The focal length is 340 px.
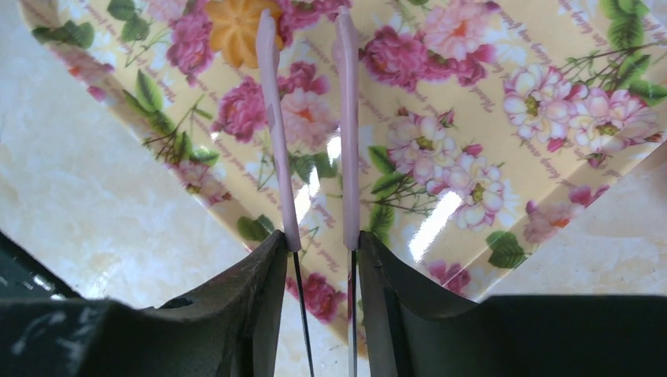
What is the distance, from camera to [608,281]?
0.179m

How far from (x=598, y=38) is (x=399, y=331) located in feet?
0.597

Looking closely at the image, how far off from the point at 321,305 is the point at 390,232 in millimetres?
56

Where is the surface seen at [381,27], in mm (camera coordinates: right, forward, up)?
(25, 175, 85)

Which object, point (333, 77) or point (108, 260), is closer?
point (333, 77)

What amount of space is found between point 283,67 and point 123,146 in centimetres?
11.2

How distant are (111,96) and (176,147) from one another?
0.046m

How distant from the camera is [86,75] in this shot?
18.9cm

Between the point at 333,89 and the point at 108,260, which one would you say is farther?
the point at 108,260

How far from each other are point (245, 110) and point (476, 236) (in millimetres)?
144

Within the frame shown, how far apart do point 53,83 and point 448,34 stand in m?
0.236

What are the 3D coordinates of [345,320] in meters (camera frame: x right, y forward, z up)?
(0.007, 0.193, -0.074)

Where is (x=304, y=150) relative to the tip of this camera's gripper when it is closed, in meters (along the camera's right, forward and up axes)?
(-0.012, 0.039, 0.043)

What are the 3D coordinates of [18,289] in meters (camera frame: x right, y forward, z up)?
(-0.213, 0.227, -0.067)

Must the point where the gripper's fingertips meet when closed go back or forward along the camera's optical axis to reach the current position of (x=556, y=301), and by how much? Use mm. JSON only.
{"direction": "back", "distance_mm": 115}

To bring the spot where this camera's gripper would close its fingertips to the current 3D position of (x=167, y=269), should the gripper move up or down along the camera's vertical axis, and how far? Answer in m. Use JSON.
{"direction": "down", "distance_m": 0.029}

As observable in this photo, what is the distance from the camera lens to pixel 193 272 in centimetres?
21.1

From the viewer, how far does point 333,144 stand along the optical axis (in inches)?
7.30

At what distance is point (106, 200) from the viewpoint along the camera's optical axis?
0.213m

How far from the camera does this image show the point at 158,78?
0.642 ft

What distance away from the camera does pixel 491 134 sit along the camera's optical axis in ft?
0.573

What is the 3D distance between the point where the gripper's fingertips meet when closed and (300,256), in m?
0.054

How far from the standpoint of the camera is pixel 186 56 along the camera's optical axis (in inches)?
7.52

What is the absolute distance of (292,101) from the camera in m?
0.185
